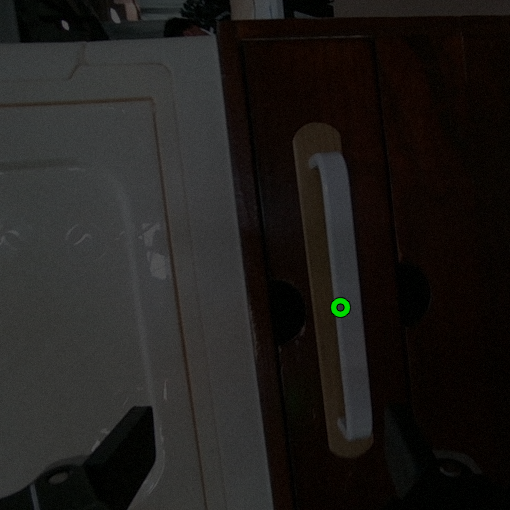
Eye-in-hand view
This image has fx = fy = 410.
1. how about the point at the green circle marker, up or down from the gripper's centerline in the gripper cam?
Up.
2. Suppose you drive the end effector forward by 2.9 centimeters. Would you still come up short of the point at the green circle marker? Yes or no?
Yes.
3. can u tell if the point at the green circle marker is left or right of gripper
Right.
